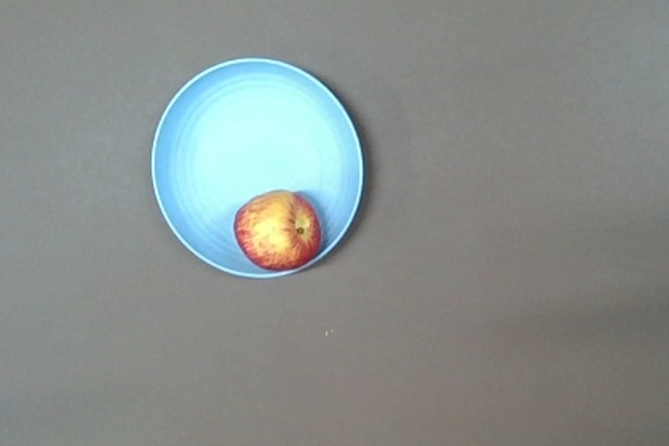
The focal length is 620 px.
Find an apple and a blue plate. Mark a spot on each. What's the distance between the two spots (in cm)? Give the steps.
Apple: pixel (275, 224), depth ≈ 53.7 cm
Blue plate: pixel (254, 125), depth ≈ 58.1 cm
Offset across the image ≈ 10.2 cm
Depth offset = 58.1 − 53.7 = 4.4 cm
Straight-line distance = √(offset across the image² + depth offset²) = √(10.2² + 4.4²) = 11.1 cm
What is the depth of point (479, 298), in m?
0.60
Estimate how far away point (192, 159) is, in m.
0.59
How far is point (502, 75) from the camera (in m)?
0.56
